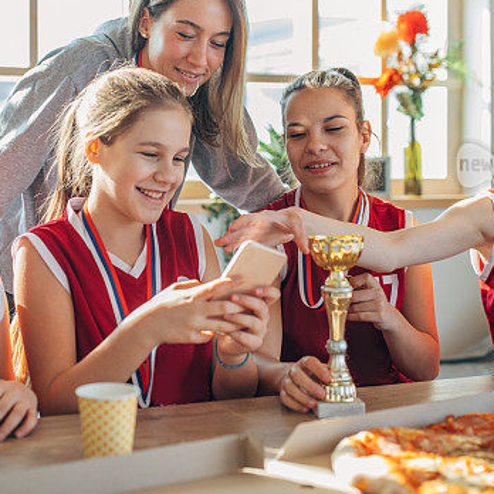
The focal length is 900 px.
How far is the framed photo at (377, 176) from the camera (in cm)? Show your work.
Opposite edges: (377, 156), (377, 195)
Real span ≈ 19.1 cm
Apparent span = 195 - 156 = 39 px
Distance = focal length × real span / apparent span = 900 × 19.1 / 39 = 440.8 cm
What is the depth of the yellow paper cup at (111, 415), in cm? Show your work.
Opposite edges: (106, 382), (106, 456)
Real span ≈ 9.4 cm
Apparent span = 456 - 382 = 74 px
Distance = focal length × real span / apparent span = 900 × 9.4 / 74 = 114.3 cm
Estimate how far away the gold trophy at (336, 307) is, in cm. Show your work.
Opposite edges: (335, 235), (338, 417)
Real span ≈ 28.3 cm
Apparent span = √((338 - 335)² + (417 - 235)²) = 182 px
Distance = focal length × real span / apparent span = 900 × 28.3 / 182 = 139.9 cm
